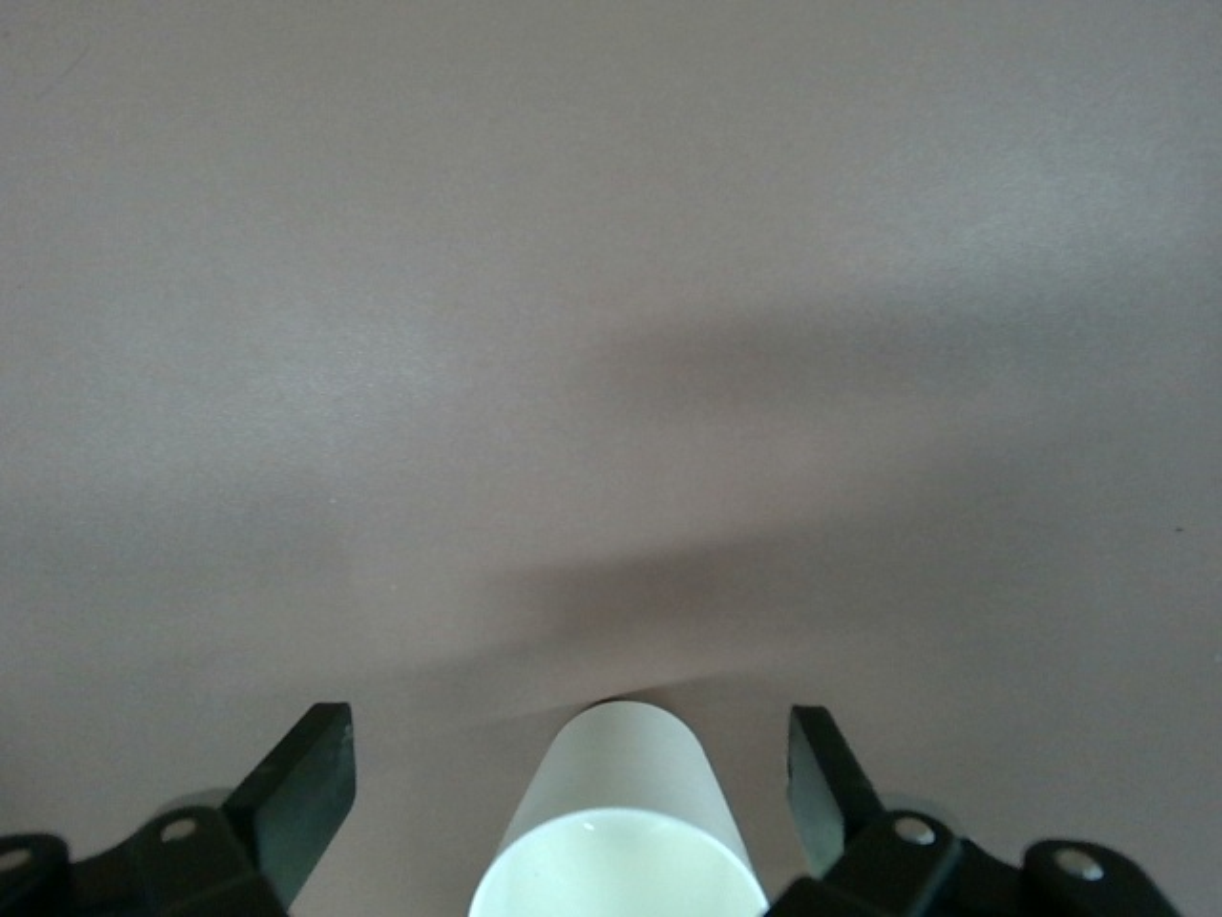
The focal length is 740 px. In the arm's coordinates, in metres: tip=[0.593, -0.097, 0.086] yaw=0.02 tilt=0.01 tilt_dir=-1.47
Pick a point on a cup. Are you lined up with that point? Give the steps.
Cup: at (623, 810)
Where the gripper would land: (587, 620)
Gap right in the picture ≈ 0.012 m
Gap up in the picture ≈ -0.022 m
Picture right, in the arm's axes = (cos(yaw), sin(yaw)) = (cos(0.02), sin(0.02)) = (1.000, 0.020)
Picture up, in the arm's axes = (-sin(yaw), cos(yaw)) = (-0.020, 1.000)
Move = gap right × picture right + gap up × picture up = 0.012 × (1.000, 0.020) + (-0.022) × (-0.020, 1.000) = (0.012, -0.022) m
New position = tip + move = (0.593, -0.097) + (0.012, -0.022) = (0.605, -0.119) m
Length of the move = √(0.012² + (-0.022)²) = 0.025 m
Lined up (within 0.02 m)? 0.025 ≥ 0.02, so no
